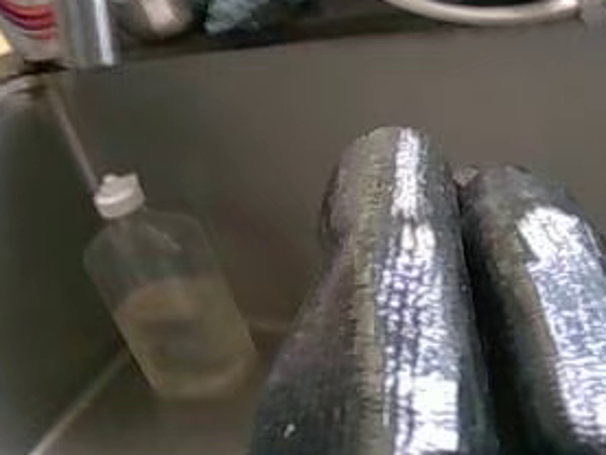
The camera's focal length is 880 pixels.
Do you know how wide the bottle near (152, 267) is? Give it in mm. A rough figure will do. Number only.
80
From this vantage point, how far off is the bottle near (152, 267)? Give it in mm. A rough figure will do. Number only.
566
